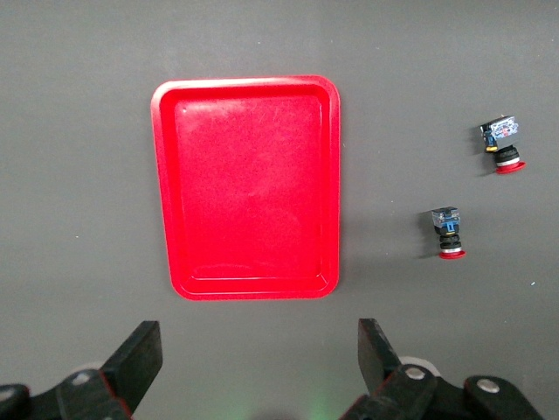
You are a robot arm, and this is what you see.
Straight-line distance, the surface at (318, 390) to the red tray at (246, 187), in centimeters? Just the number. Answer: 39.2
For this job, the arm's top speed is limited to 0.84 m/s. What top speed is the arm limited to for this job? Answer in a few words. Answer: 0.84 m/s
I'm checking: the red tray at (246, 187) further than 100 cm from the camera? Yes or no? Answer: No.
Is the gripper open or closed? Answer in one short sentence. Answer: The gripper is open.
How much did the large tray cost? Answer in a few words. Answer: Can't tell from the photo.
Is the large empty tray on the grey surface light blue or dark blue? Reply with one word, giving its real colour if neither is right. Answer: Red
